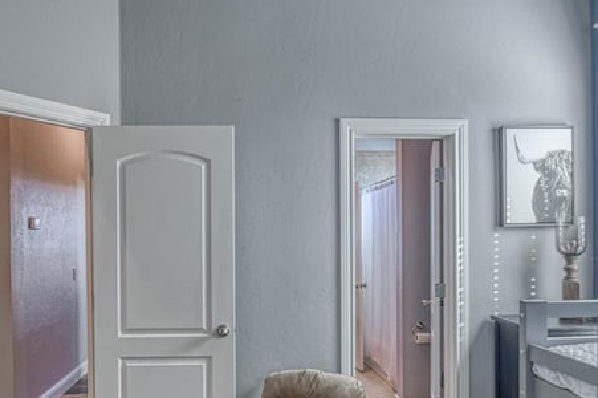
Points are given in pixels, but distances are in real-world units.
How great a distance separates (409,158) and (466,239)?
1.19 meters

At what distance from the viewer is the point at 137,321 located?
2.70m

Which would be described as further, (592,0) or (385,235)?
(385,235)

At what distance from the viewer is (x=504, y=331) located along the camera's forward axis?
10.3 ft

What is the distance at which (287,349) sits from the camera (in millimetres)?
3064

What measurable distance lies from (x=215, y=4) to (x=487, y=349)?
2.75 meters

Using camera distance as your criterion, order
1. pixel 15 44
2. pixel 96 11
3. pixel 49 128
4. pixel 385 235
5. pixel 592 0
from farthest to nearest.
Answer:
1. pixel 385 235
2. pixel 49 128
3. pixel 592 0
4. pixel 96 11
5. pixel 15 44

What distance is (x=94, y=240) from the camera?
8.85ft

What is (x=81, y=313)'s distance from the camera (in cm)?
503

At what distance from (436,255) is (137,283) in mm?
1963

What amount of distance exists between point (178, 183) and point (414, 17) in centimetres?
183

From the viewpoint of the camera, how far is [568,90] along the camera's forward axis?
3469 millimetres

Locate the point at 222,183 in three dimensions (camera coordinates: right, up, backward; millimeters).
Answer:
(-437, 85, -2808)

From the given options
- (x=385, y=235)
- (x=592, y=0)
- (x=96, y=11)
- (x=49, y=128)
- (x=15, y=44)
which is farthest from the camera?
(x=385, y=235)

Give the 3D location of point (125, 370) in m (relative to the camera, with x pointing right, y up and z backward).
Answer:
(-0.97, -0.96, -2.68)

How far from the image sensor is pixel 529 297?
131 inches

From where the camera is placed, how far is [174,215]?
2766 millimetres

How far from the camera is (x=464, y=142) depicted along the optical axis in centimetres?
330

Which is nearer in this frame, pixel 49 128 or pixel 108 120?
pixel 108 120

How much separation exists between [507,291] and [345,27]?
1.96 m

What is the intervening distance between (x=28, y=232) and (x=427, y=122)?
313 centimetres

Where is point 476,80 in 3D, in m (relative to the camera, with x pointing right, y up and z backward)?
(1.12, 0.75, -3.36)

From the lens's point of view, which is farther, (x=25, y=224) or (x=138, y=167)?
(x=25, y=224)
